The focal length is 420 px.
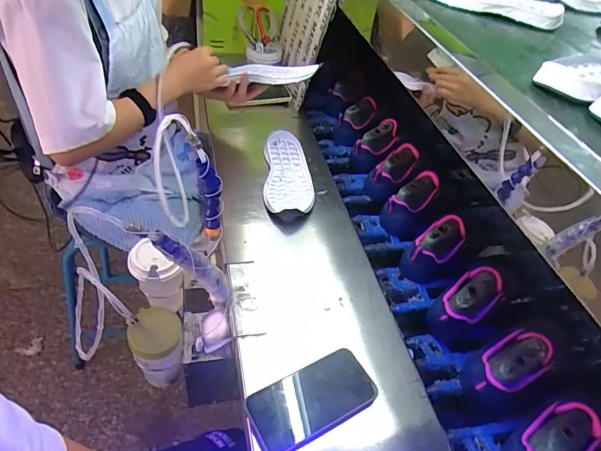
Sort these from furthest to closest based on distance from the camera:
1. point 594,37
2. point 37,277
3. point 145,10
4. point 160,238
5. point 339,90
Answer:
1. point 37,277
2. point 339,90
3. point 145,10
4. point 594,37
5. point 160,238

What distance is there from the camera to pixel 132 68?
78.7 centimetres

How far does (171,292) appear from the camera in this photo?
2.392ft

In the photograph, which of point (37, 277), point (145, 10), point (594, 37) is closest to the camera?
point (594, 37)

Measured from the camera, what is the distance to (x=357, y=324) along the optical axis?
0.640 m

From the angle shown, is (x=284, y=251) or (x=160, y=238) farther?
(x=284, y=251)

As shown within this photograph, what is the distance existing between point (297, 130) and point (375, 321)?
623mm

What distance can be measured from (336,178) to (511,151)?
0.524 metres

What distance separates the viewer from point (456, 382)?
63.6 centimetres

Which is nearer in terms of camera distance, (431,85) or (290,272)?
(290,272)

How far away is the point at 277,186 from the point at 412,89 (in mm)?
389

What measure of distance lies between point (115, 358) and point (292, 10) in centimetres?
122.4

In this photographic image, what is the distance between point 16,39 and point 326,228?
1.894 feet

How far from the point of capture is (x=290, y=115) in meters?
1.173

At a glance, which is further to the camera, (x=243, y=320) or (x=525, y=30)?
(x=525, y=30)

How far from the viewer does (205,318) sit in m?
0.661

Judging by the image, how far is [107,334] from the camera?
1.406 m

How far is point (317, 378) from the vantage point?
21.69 inches

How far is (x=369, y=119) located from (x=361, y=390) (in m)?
0.734

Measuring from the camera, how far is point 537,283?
0.809m

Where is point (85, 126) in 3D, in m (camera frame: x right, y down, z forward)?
(-0.338, -0.155, 0.657)

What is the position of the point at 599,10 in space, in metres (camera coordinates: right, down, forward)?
(0.585, -0.420, 0.818)

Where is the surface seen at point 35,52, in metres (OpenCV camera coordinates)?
(-0.400, -0.262, 0.632)
